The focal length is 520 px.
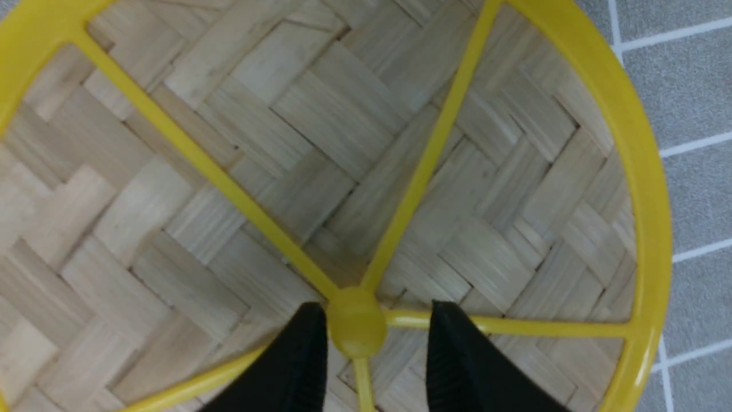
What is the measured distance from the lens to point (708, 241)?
7.33 inches

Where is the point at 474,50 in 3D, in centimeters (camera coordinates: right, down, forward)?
(2.9, -4.4, 14.1)

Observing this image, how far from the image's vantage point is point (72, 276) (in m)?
0.129

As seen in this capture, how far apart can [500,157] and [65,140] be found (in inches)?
4.39

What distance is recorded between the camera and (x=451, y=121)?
13.7 cm

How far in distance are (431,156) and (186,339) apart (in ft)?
0.256

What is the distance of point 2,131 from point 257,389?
10.1 centimetres

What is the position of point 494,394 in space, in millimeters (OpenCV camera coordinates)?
(19, 28, 79)

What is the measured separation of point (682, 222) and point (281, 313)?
14.5 cm

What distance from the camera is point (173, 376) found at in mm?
133

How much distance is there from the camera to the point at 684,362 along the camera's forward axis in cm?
19.1

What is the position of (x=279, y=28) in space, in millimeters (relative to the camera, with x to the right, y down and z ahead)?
(-22, -46, 130)

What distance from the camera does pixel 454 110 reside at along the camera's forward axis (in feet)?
0.451

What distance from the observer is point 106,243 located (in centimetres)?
12.8

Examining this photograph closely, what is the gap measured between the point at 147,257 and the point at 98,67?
4.8 cm

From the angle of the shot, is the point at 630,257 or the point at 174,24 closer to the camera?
the point at 174,24

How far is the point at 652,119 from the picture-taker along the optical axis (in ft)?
0.582

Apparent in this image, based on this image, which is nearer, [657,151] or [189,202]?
[189,202]

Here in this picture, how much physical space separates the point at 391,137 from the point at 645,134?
8.3cm

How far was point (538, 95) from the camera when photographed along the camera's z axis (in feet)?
0.483
